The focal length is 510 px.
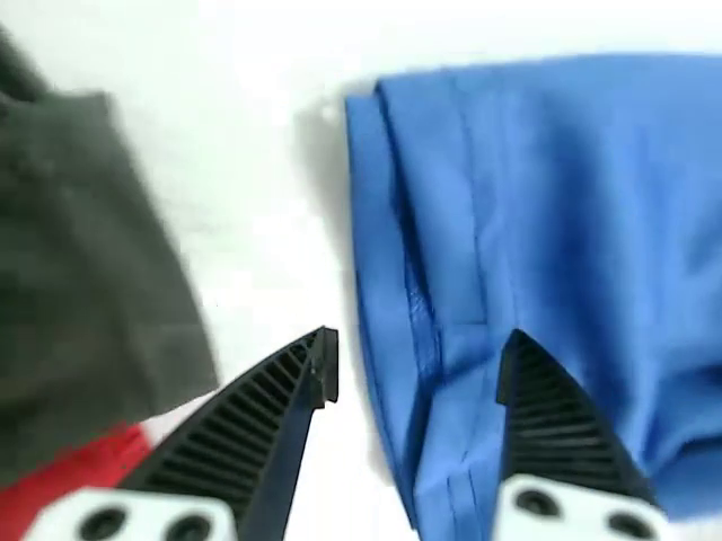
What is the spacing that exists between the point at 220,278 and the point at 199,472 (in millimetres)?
60

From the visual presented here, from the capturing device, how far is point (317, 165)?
119mm

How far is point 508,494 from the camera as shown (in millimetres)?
75

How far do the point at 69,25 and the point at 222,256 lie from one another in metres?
0.06

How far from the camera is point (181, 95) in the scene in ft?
0.36

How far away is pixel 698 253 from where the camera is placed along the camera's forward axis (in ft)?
0.44

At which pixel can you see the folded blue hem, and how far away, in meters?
(451, 225), 0.122 meters

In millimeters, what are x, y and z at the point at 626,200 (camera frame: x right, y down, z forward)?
(64, -17, 123)

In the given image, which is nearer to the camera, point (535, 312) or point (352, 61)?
point (352, 61)

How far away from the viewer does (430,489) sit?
0.17 metres

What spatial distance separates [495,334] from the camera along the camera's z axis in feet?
0.46

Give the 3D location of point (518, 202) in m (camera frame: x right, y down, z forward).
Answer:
(0.039, -0.017, 0.125)

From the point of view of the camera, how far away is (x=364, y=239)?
12.7 centimetres

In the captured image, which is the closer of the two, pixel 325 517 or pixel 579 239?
pixel 579 239

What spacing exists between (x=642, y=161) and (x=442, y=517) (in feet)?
0.41

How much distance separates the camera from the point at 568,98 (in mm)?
113

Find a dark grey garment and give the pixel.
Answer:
(79, 283)

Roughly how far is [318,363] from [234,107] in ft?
0.20

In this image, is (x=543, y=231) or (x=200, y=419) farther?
(x=543, y=231)
